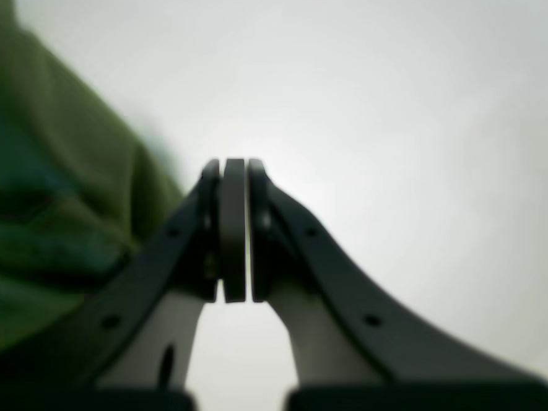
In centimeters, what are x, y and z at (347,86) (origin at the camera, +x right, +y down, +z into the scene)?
(4.9, -8.0, 23.2)

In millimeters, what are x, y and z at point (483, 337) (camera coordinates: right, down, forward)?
(171, 108, 295)

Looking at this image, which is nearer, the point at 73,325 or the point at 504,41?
the point at 73,325

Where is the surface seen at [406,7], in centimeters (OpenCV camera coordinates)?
(8.9, -13.5, 23.6)

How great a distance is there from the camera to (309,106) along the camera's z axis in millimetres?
227

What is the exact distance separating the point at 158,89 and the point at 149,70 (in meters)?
0.012

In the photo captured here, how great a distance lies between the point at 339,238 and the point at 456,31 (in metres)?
0.167

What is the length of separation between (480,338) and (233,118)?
267mm

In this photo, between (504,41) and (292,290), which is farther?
(504,41)

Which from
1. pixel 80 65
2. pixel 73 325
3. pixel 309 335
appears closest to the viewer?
pixel 73 325

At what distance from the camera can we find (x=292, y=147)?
0.748 feet

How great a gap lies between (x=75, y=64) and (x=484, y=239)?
1.031 ft

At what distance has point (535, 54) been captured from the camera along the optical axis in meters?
0.267

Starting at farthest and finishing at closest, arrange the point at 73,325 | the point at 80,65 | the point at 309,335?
the point at 80,65 > the point at 309,335 > the point at 73,325

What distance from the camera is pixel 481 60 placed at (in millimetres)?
256

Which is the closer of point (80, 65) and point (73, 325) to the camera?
point (73, 325)

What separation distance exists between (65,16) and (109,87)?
0.148ft

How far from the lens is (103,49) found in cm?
19.1

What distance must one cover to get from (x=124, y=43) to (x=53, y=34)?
40 millimetres

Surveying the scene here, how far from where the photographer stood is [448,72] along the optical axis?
0.251 m

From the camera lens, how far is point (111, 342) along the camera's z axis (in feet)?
0.169

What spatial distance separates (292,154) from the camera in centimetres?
22.9

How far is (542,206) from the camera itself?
0.948ft
